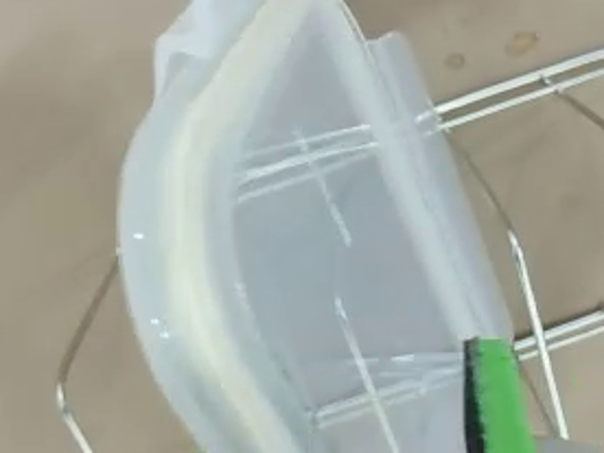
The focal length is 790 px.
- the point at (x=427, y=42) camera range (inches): 9.7
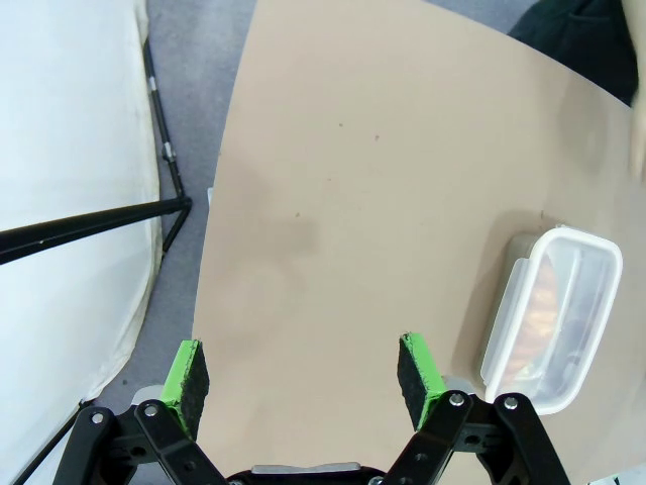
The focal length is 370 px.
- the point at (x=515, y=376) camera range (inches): 13.6
